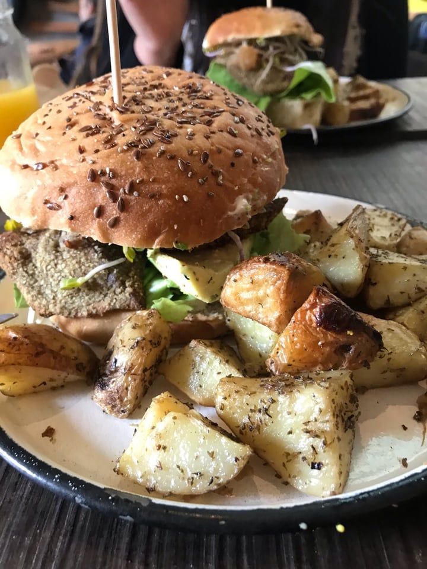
1. The burger located at (271, 63) — how wide is it in reality? Use centimetres. Digits only.
11.6
